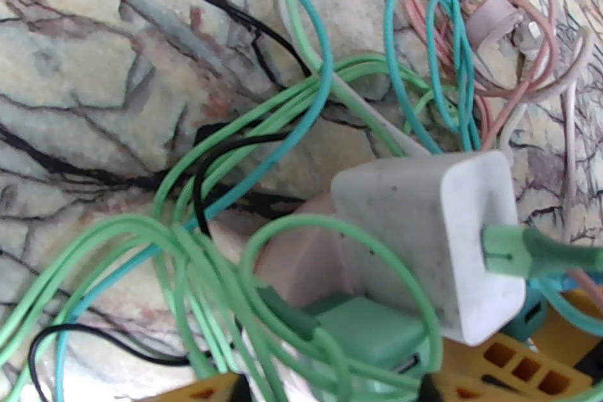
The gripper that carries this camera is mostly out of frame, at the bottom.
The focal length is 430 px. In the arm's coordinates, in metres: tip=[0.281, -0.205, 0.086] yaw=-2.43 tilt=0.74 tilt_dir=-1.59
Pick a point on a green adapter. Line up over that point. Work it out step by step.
Green adapter: pixel (372, 332)
Going straight down, the gripper lands at: (223, 316)
Error right in the image ~ 0.027 m
Error up in the image ~ 0.003 m
Image right, in the arm's axes = (cos(yaw), sin(yaw)) = (cos(-2.43), sin(-2.43)) = (-0.757, -0.653)
Image up, in the arm's axes = (-sin(yaw), cos(yaw)) = (0.653, -0.757)
Move = error right * image right + error up * image up = 0.027 * (-0.757, -0.653) + 0.003 * (0.653, -0.757) = (-0.018, -0.020) m
Goal = tip + move = (0.281, -0.205) + (-0.018, -0.020) = (0.263, -0.225) m
Length of the move = sqrt((-0.018)**2 + (-0.020)**2) = 0.027 m
Already lined up (within 0.02 m)? 0.027 >= 0.02, so no
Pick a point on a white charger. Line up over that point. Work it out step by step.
White charger: pixel (430, 207)
Going straight down, the gripper lands at: (223, 316)
Error right in the image ~ 0.033 m
Error up in the image ~ 0.040 m
Image right, in the arm's axes = (cos(yaw), sin(yaw)) = (cos(-2.43), sin(-2.43)) = (-0.757, -0.653)
Image up, in the arm's axes = (-sin(yaw), cos(yaw)) = (0.653, -0.757)
Move = error right * image right + error up * image up = 0.033 * (-0.757, -0.653) + 0.040 * (0.653, -0.757) = (0.001, -0.052) m
Goal = tip + move = (0.281, -0.205) + (0.001, -0.052) = (0.282, -0.257) m
Length of the move = sqrt(0.001**2 + (-0.052)**2) = 0.052 m
Already lined up (within 0.02 m)? 0.052 >= 0.02, so no
